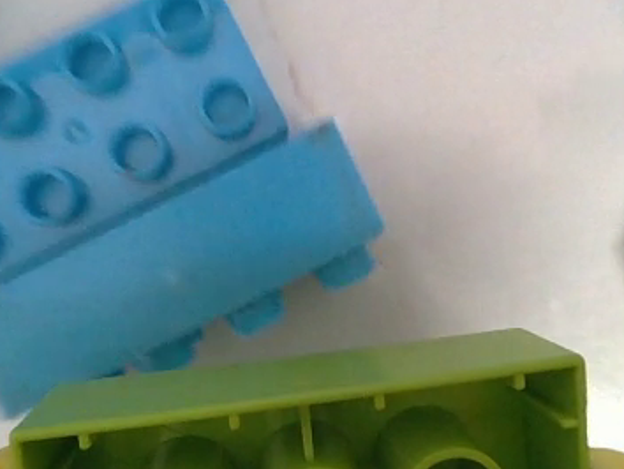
### how far between point (x=170, y=230) and point (x=64, y=441)
Use cm.
4 centimeters.

### Tell me if point (x=358, y=9) is farther away than point (x=64, y=441).
Yes.

### Work out how far point (x=170, y=230) is from the camera's viewpoint. Use cm.
11 centimeters.

### What's nearer the camera in this picture, point (x=568, y=237) or point (x=362, y=462)?
Point (x=362, y=462).

### From where this photo was taken, how far away is point (x=289, y=23)? Use cm.
13 centimeters.

### Q: distance between point (x=362, y=462) and point (x=289, y=23)? Use cm.
8 centimeters.

### Is the separation between point (x=62, y=298) and the camera under 5 centimeters?
No.

